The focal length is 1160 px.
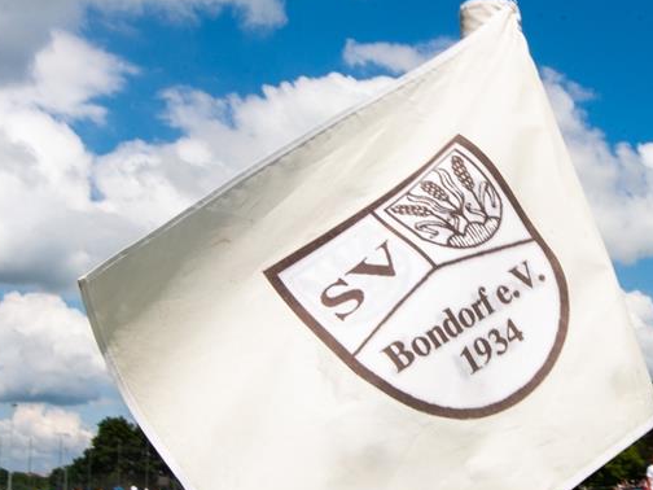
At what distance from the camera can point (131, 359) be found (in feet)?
5.85

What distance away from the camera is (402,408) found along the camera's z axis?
174 centimetres

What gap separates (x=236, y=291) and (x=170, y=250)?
11cm

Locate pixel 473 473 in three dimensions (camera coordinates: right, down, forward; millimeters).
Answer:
(223, 350, 1742)

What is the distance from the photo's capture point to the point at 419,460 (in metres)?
1.72

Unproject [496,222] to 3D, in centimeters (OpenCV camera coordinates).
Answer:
(29, -4, 195)

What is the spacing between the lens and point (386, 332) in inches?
70.6

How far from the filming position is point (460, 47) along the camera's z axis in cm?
198

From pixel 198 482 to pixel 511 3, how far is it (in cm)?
110

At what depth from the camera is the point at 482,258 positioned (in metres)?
1.90

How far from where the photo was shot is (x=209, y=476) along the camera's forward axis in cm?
170

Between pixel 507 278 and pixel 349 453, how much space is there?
1.36ft

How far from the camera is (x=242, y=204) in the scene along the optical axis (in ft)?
5.81

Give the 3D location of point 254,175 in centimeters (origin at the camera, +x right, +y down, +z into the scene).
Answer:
(-10, -10, 176)

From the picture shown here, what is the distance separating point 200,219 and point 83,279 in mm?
187

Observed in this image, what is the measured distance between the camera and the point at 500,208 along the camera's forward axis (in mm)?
1962

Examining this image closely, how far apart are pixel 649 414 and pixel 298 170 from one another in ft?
2.44

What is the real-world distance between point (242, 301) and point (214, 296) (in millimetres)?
42
